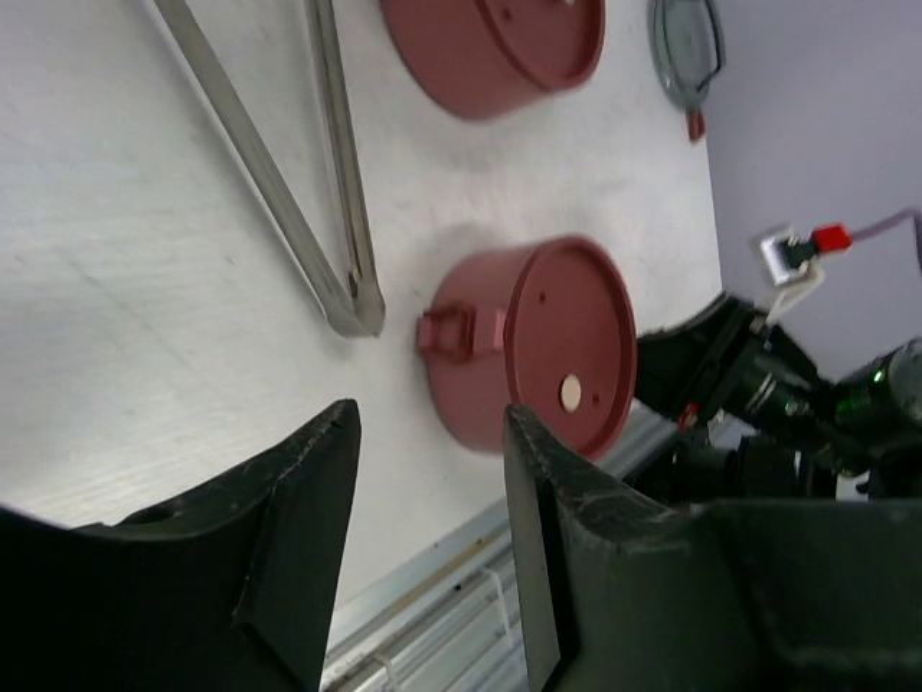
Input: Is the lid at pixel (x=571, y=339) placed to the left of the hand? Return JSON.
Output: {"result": false}
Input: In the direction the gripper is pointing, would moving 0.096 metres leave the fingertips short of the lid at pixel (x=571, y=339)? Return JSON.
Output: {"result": true}
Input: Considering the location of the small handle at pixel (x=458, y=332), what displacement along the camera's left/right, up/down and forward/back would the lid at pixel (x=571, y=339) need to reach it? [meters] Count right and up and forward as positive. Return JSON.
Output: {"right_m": -0.073, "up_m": 0.003, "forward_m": -0.048}
